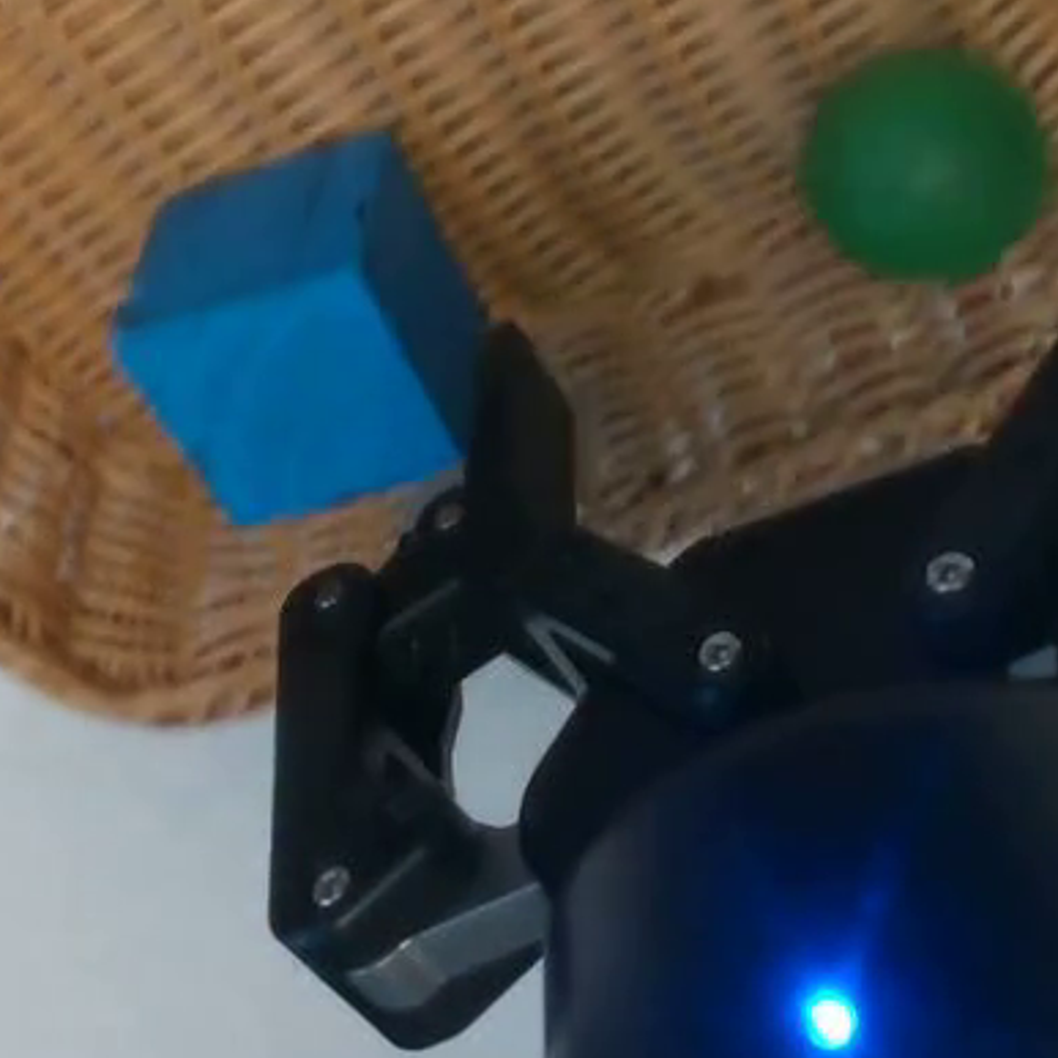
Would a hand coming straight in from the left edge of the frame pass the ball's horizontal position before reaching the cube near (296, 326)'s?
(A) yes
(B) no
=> B
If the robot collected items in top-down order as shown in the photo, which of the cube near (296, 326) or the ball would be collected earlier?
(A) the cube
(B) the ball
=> B
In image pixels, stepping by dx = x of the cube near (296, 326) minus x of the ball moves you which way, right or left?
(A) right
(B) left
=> B
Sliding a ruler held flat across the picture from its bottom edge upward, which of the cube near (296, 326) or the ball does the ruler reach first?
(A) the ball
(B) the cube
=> B
